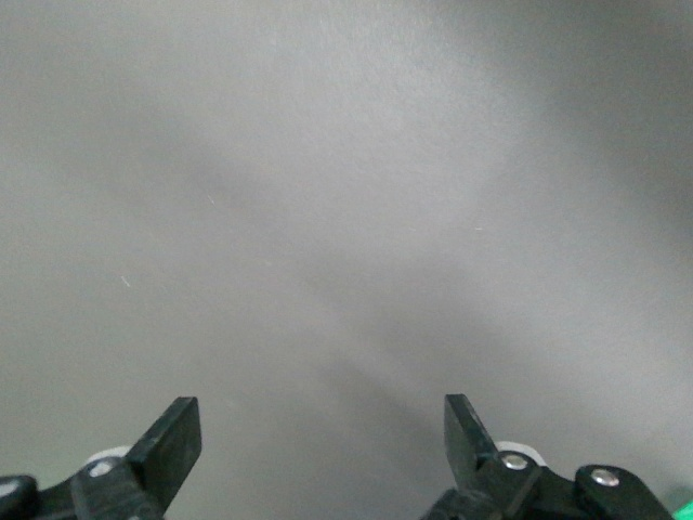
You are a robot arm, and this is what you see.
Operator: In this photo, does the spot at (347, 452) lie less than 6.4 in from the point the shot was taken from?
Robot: No
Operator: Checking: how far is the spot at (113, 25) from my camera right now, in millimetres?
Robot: 364 mm
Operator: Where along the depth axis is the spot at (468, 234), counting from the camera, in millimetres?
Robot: 347 mm
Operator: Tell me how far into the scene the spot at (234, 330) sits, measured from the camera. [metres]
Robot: 0.396 m
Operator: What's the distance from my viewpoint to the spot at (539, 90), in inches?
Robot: 12.6 in
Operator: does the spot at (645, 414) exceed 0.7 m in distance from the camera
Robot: No
